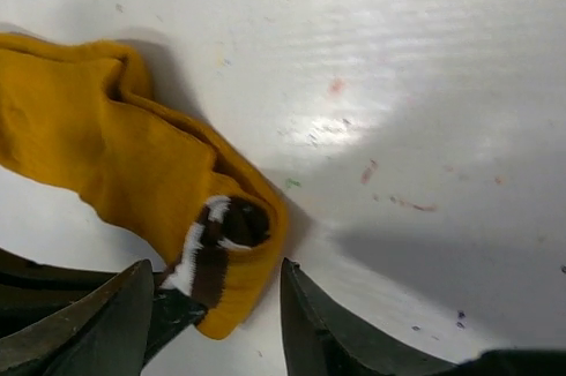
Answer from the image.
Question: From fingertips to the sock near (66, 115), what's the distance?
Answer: 130 millimetres

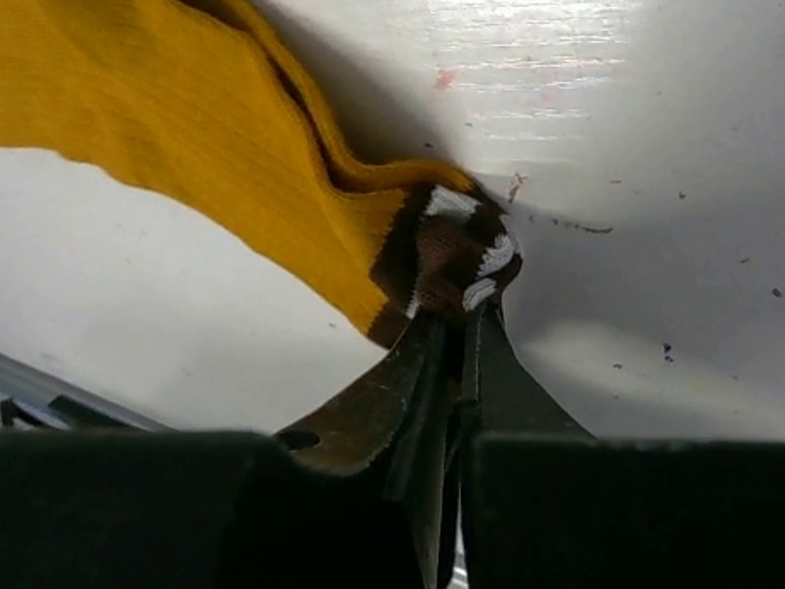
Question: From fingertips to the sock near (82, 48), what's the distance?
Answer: 112 millimetres

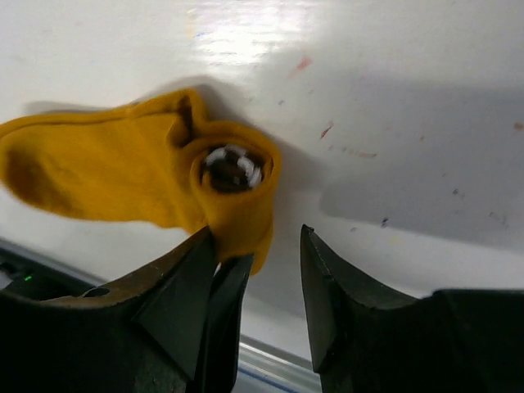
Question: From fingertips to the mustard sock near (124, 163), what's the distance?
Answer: 95 millimetres

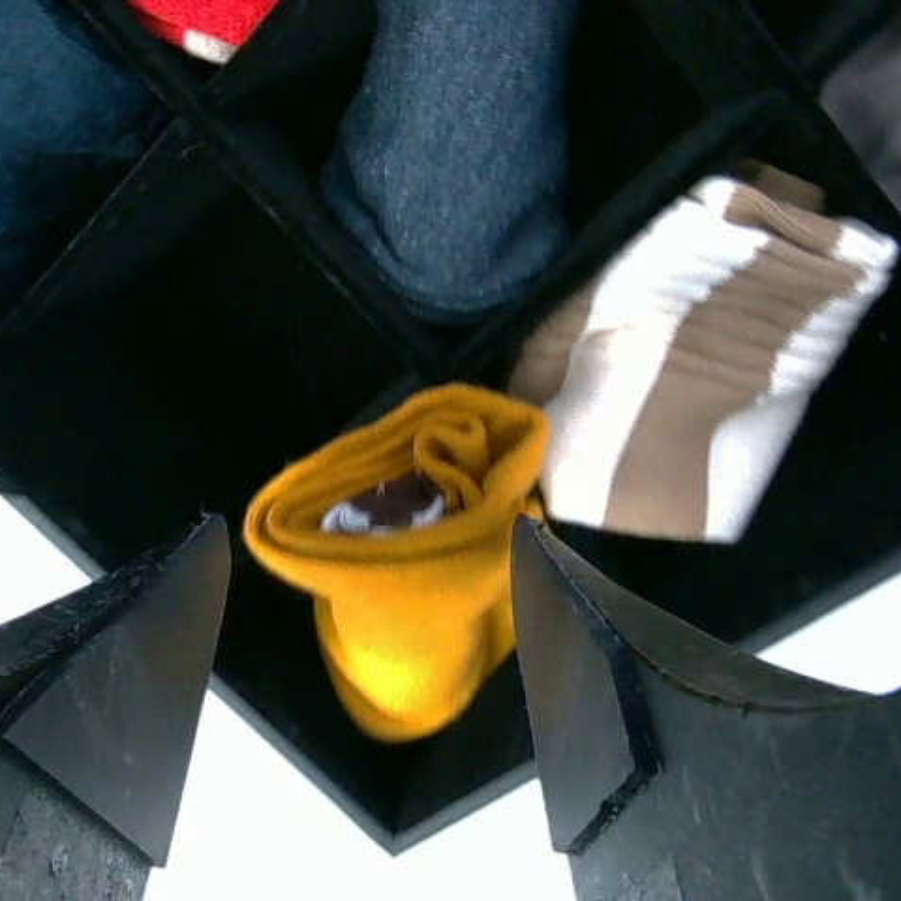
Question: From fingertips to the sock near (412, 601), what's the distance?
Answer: 22 millimetres

